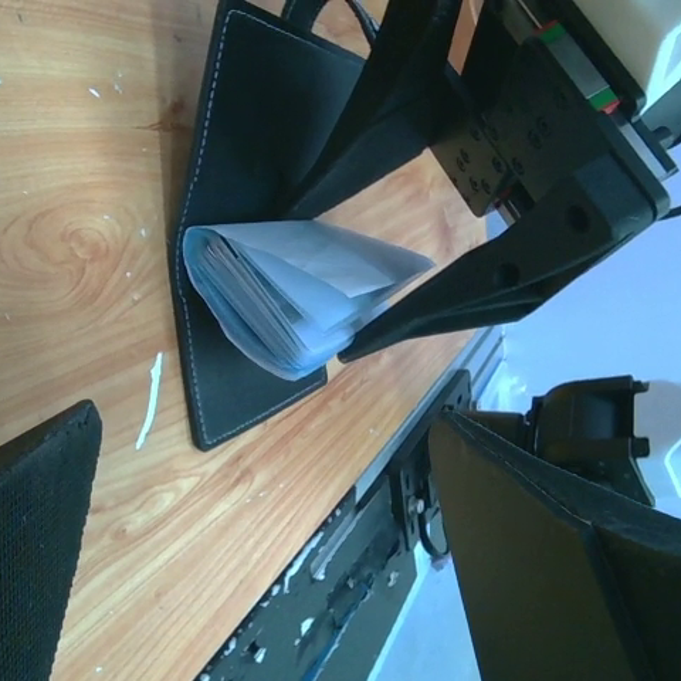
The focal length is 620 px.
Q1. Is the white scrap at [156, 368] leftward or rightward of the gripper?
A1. Left, no doubt.

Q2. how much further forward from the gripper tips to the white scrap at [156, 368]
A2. Roughly 4.8 centimeters ahead of the tips.

